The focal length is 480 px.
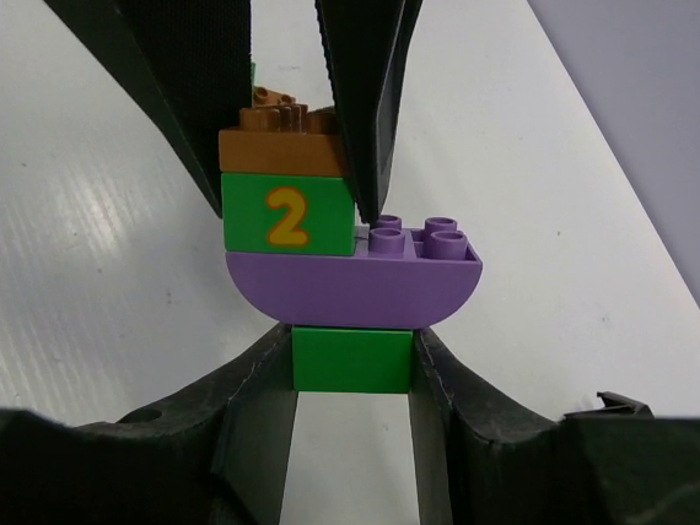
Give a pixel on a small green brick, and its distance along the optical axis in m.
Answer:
(351,358), 0.126 m

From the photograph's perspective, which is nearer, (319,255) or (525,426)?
(525,426)

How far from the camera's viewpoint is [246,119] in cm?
10.5

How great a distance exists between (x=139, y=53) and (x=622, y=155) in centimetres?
51.2

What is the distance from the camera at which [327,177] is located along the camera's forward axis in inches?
4.09

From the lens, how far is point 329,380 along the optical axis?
129 millimetres

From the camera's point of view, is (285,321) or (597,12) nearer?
(285,321)

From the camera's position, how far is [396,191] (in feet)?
1.109

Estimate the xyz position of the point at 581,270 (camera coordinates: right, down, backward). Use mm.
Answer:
(196, 7, -399)

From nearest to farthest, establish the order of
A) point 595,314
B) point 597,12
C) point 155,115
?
1. point 155,115
2. point 595,314
3. point 597,12

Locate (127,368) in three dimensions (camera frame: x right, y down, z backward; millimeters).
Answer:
(-105, 50, -229)

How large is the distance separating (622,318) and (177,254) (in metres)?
0.359

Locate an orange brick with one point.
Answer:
(280, 150)

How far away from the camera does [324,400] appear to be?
0.264 meters

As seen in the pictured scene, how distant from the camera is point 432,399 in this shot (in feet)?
0.281

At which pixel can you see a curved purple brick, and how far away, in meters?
[353,286], 0.115 meters

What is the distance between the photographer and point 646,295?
1.404 feet

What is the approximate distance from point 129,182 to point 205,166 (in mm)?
173

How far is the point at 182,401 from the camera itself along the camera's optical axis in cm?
8.5

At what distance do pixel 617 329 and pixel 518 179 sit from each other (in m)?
0.151
